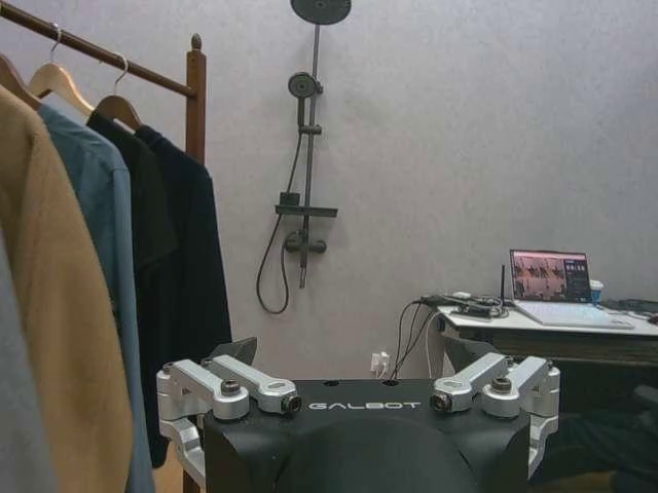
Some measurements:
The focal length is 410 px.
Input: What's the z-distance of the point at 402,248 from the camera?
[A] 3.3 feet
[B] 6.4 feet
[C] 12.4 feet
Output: [B]
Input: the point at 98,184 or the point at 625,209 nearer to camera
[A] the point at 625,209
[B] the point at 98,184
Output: [B]
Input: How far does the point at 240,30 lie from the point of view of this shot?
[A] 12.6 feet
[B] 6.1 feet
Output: [B]
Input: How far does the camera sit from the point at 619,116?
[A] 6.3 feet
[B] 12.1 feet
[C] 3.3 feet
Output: [A]
